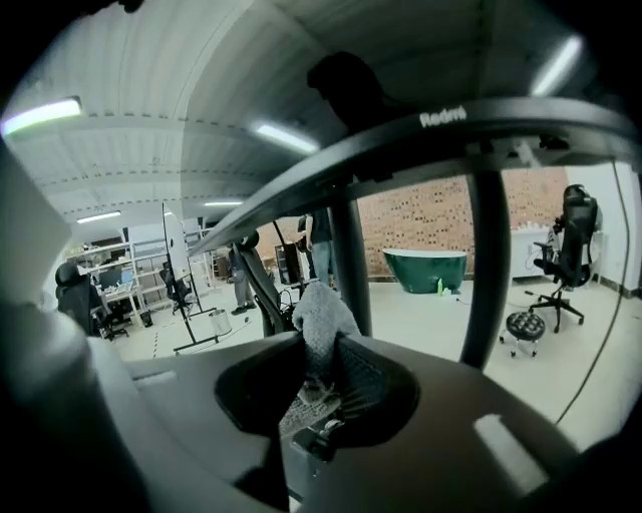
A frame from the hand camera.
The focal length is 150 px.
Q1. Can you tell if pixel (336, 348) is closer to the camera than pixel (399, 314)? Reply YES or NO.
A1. YES

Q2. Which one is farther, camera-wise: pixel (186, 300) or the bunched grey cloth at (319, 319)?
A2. Pixel (186, 300), it's more distant.

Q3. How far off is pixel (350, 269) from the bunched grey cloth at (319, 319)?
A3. That's roughly 15.3 cm.

